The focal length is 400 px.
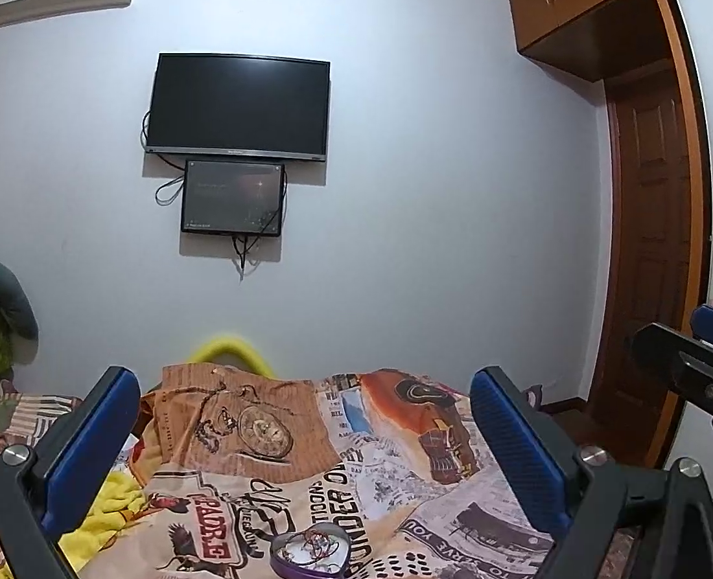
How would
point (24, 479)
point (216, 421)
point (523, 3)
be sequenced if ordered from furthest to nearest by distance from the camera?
point (523, 3)
point (216, 421)
point (24, 479)

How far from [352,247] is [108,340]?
1142 millimetres

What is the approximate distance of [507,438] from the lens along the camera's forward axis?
102 millimetres

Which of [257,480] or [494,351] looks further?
[494,351]

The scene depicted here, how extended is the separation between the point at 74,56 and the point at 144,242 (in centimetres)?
97.3

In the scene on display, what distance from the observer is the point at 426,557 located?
40.1 cm

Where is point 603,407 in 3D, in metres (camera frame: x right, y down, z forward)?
(1.506, 0.726, 1.993)

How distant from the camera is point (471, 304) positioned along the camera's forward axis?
1.90 m

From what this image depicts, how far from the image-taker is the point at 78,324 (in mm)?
1412

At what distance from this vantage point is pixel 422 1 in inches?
63.99

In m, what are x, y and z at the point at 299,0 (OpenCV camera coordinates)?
(-0.222, -1.329, 1.471)

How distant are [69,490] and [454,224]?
1.86 metres

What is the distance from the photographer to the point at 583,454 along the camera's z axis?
0.08 metres

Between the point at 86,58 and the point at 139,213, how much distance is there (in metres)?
0.80

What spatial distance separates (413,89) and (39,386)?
226.0 cm

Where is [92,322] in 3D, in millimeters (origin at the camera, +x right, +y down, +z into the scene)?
(-1118, 165, 1430)

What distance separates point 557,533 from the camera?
0.07 m

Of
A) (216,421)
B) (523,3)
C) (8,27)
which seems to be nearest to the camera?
(216,421)

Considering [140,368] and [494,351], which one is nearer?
[140,368]

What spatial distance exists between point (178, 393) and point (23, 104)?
1.60m

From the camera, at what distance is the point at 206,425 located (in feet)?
2.37

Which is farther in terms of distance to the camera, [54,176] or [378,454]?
[54,176]

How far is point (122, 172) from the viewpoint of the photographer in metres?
1.39
